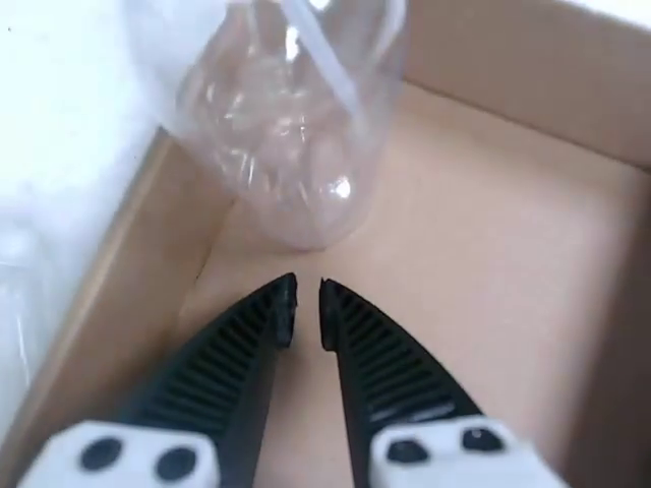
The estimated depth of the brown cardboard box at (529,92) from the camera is 0.15 m.
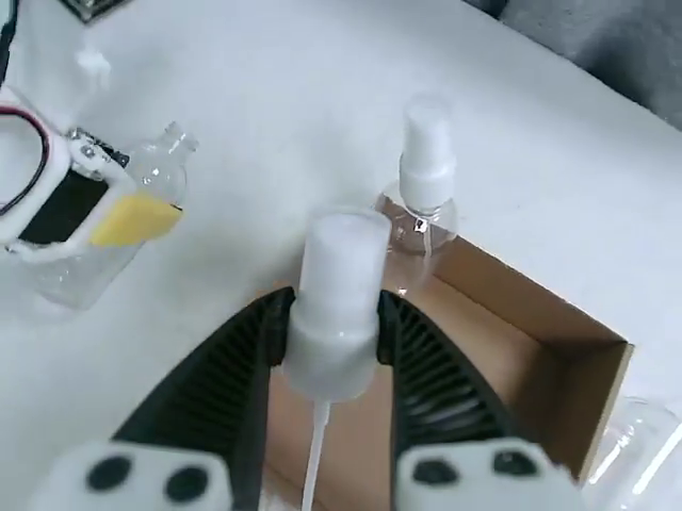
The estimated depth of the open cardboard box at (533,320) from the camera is 0.28 m.
